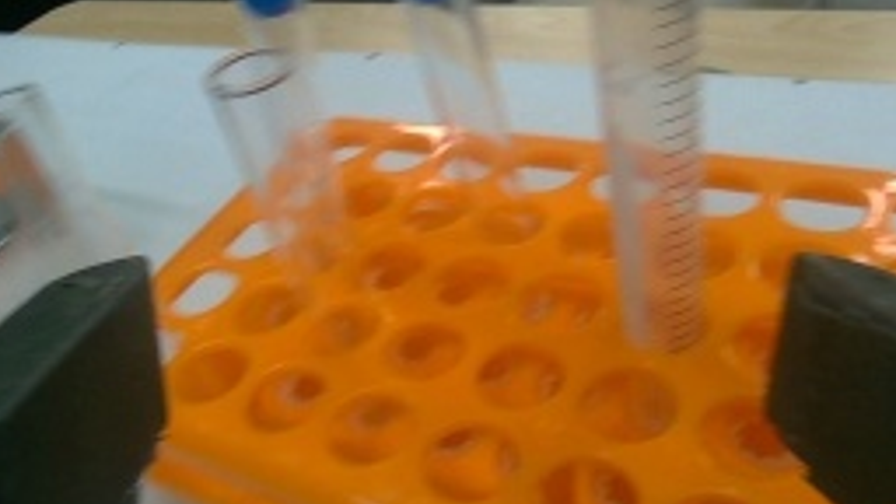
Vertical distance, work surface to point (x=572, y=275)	4.9 cm
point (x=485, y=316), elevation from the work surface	4.9 cm
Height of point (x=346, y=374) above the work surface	4.9 cm
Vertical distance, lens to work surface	16.8 cm
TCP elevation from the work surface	8.6 cm
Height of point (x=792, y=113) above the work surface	0.0 cm
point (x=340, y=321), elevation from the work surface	4.7 cm
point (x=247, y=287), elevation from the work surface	4.9 cm
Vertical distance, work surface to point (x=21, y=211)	4.9 cm
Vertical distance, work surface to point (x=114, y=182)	0.0 cm
